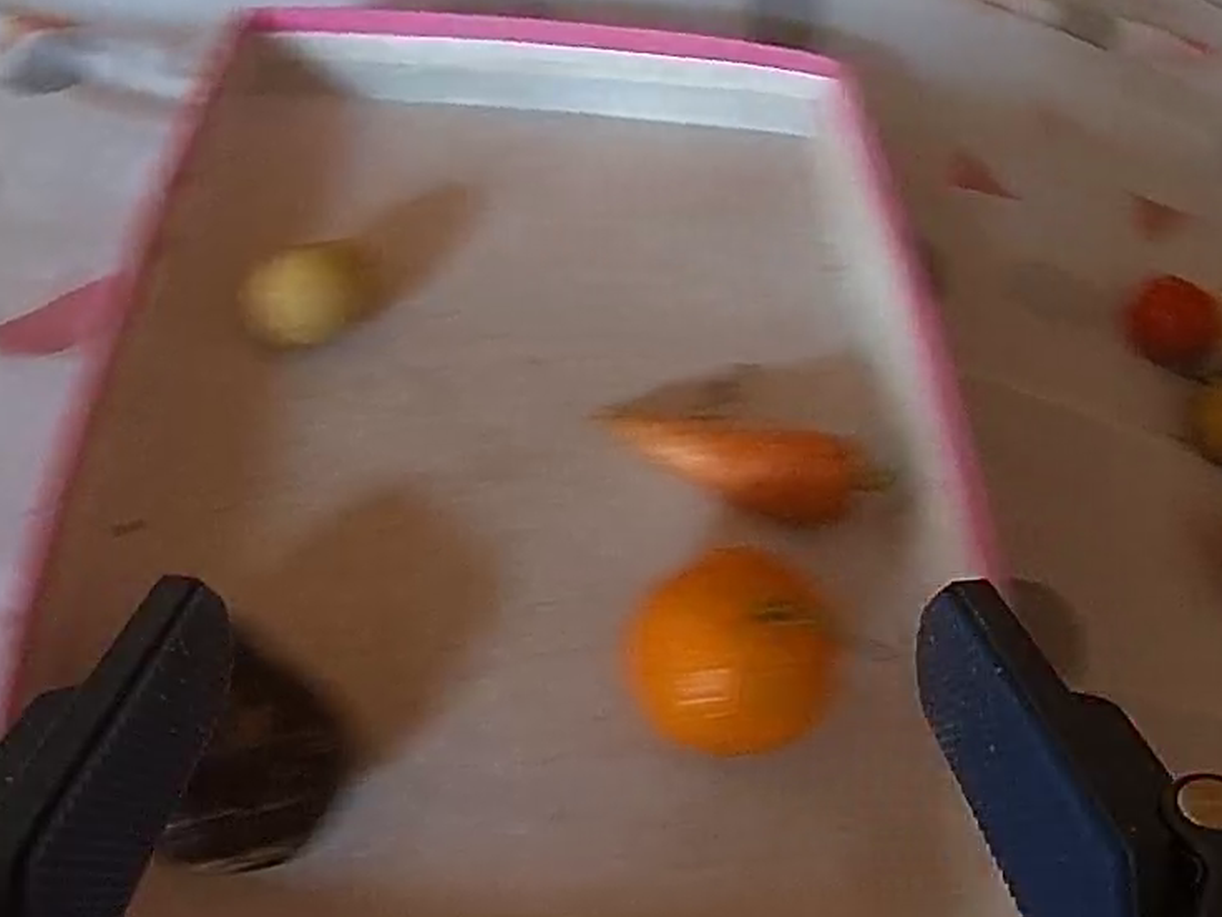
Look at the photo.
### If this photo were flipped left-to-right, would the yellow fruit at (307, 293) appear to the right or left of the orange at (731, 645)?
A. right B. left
A

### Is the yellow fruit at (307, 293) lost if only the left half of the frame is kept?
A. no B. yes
A

